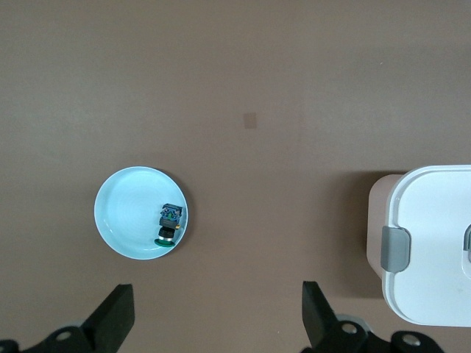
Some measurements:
Query: Could you estimate how far the light blue plate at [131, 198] is from the fingertips of the gripper? Tell me briefly.
Result: roughly 17.7 inches
